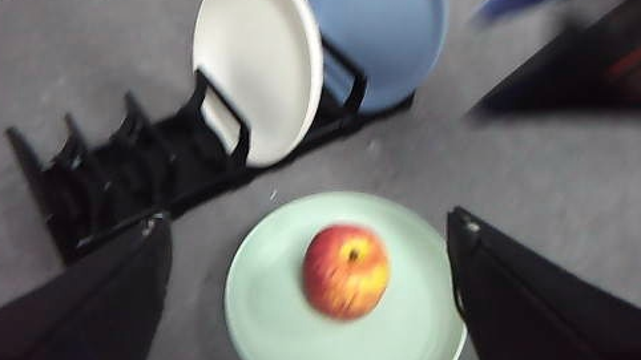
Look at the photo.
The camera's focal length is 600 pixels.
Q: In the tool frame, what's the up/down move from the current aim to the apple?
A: 8.6 in down.
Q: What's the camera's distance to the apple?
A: Approximately 18.9 in.
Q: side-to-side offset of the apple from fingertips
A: 1.1 in right.
